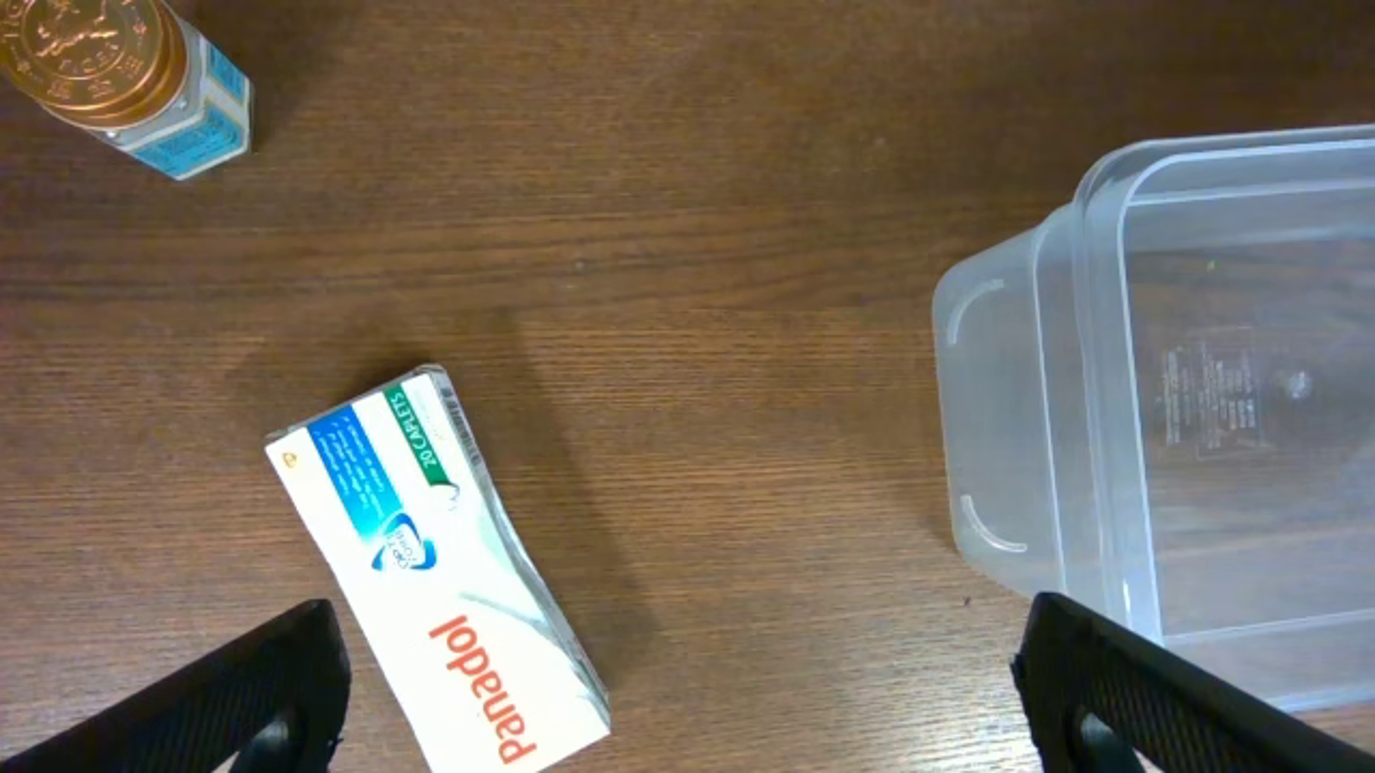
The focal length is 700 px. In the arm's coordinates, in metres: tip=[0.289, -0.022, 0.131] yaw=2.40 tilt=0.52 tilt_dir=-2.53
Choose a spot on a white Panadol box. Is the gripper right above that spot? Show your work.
White Panadol box: pixel (495, 683)
Where the gripper would land: (636, 507)
Gap right in the image ≈ -0.041 m
Gap up in the image ≈ -0.046 m
Image right, in the arm's axes = (cos(yaw), sin(yaw)) = (cos(2.40), sin(2.40)) = (-0.737, 0.675)
Image up, in the arm's axes = (-sin(yaw), cos(yaw)) = (-0.675, -0.737)
Move = gap right * image right + gap up * image up = -0.041 * (-0.737, 0.675) + (-0.046) * (-0.675, -0.737) = (0.061, 0.006) m
Target = tip + move = (0.289, -0.022) + (0.061, 0.006) = (0.350, -0.016) m
Length of the move = sqrt(0.061^2 + 0.006^2) = 0.061 m
Lined up (within 0.02 m)? 0.061 >= 0.02, so no
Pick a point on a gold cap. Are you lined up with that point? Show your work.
Gold cap: pixel (93, 52)
Where the gripper would land: (636, 507)
Gap right in the image ≈ -0.136 m
Gap up in the image ≈ 0.118 m
Image right, in the arm's axes = (cos(yaw), sin(yaw)) = (cos(2.40), sin(2.40)) = (-0.737, 0.675)
Image up, in the arm's axes = (-sin(yaw), cos(yaw)) = (-0.675, -0.737)
Move = gap right * image right + gap up * image up = -0.136 * (-0.737, 0.675) + 0.118 * (-0.675, -0.737) = (0.021, -0.179) m
Target = tip + move = (0.289, -0.022) + (0.021, -0.179) = (0.310, -0.201) m
Length of the move = sqrt(0.021^2 + (-0.179)^2) = 0.180 m
Lined up (within 0.02 m)? 0.180 >= 0.02, so no
